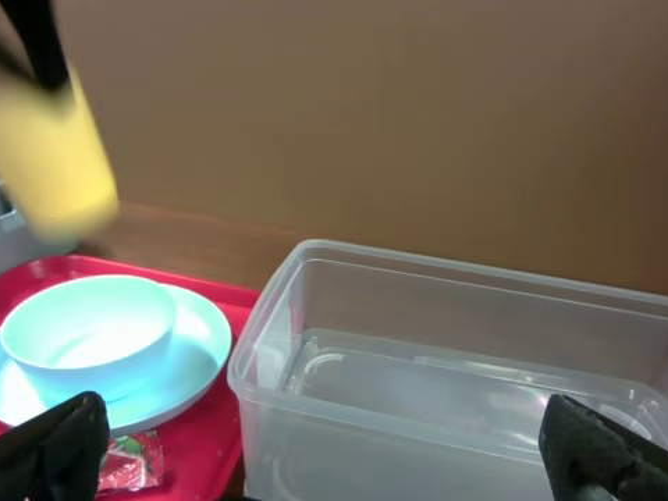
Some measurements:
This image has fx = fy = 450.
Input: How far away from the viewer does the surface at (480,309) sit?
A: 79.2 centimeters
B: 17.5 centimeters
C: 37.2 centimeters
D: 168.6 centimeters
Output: C: 37.2 centimeters
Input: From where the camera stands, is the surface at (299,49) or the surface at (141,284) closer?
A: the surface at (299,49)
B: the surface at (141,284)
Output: B: the surface at (141,284)
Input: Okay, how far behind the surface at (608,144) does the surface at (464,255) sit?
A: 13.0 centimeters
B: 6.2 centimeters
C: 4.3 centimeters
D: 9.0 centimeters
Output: D: 9.0 centimeters
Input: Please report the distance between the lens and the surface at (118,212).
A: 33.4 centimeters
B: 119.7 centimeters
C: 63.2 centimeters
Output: C: 63.2 centimeters
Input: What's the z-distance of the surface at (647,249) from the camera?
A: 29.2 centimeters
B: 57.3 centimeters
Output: B: 57.3 centimeters
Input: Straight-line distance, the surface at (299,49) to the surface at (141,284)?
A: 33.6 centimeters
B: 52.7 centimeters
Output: A: 33.6 centimeters
